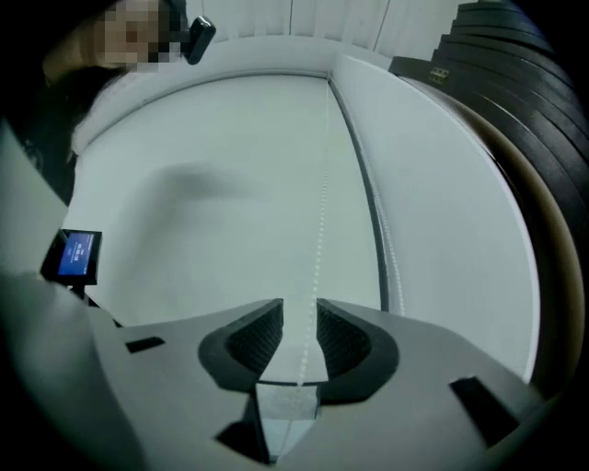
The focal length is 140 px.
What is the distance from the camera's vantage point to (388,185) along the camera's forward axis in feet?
0.902

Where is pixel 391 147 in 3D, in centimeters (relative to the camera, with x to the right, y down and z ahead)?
(22.4, -19.9, 25.4)

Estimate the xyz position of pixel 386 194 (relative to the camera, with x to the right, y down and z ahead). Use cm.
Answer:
(21.4, -9.0, 28.3)

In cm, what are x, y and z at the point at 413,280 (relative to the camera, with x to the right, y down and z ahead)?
(20.5, 8.1, 19.0)

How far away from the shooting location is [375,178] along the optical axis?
0.331 metres

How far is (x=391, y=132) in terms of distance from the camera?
24.6cm

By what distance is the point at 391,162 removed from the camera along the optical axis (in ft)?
0.854

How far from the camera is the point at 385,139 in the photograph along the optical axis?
0.274 m

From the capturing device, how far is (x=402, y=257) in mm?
225

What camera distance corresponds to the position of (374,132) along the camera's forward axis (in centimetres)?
31.8

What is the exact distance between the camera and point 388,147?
0.867 feet

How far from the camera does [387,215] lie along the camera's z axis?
279mm
